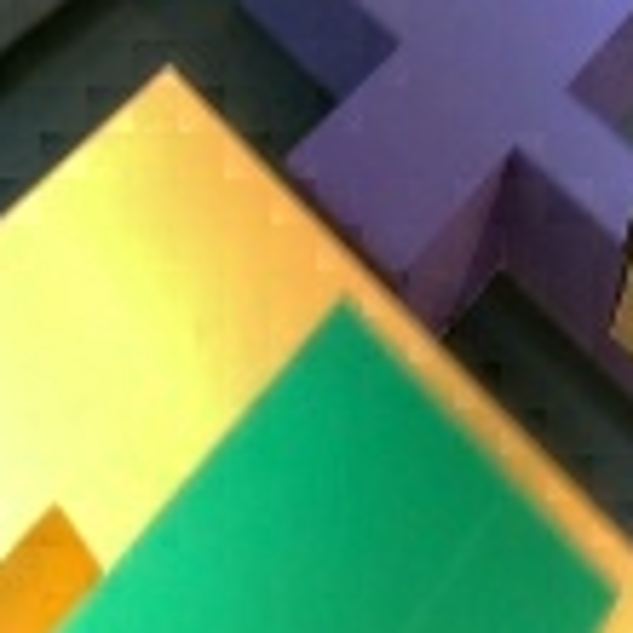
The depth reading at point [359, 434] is 9.1cm.
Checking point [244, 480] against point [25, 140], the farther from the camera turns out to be point [25, 140].
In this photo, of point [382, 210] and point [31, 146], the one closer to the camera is point [382, 210].
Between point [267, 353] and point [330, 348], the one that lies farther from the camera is point [267, 353].
